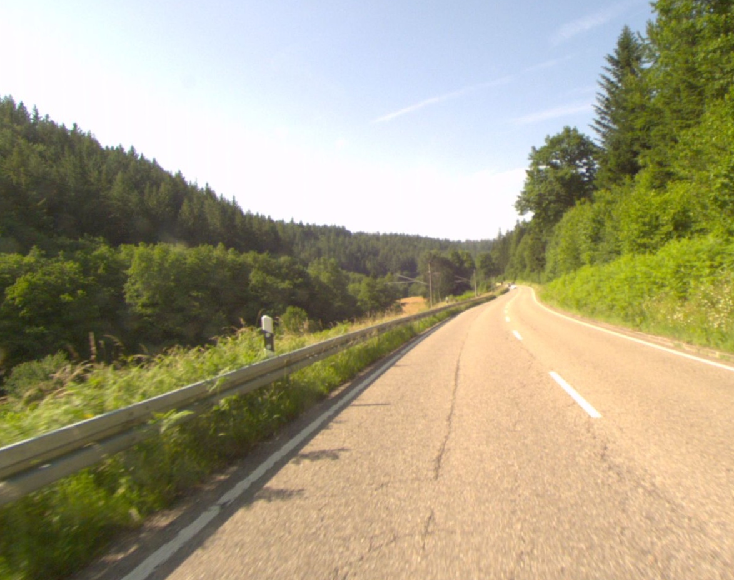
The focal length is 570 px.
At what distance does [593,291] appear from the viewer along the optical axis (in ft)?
95.3

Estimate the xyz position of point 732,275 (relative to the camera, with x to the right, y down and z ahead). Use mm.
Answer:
(10295, -415, 14521)

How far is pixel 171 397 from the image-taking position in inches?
257

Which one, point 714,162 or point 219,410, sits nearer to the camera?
point 219,410

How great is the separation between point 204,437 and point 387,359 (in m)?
9.22

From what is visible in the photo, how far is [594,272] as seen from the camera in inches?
1323

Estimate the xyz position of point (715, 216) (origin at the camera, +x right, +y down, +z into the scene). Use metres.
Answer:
(13.47, -2.86, 20.06)

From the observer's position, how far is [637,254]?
957 inches

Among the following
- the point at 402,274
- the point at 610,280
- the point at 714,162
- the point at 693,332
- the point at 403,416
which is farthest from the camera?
the point at 402,274

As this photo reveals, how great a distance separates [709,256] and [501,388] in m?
13.9

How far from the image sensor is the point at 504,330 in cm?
2298

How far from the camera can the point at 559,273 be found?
6080 cm

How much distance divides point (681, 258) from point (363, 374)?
13.8 metres

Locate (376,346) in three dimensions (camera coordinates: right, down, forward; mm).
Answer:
(312, 1349, 13553)

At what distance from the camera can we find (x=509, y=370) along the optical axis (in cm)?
1151

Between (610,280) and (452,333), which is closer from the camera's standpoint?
(452,333)

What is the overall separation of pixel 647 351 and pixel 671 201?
14.7 metres

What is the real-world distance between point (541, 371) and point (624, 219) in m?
18.4

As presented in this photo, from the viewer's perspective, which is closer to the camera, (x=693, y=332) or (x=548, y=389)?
(x=548, y=389)

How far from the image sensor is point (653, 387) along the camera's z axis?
8776 millimetres

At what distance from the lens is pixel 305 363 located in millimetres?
9574

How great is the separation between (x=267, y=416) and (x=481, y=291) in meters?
72.7

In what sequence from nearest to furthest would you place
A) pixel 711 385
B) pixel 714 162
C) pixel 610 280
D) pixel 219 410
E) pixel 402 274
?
pixel 219 410, pixel 711 385, pixel 714 162, pixel 610 280, pixel 402 274
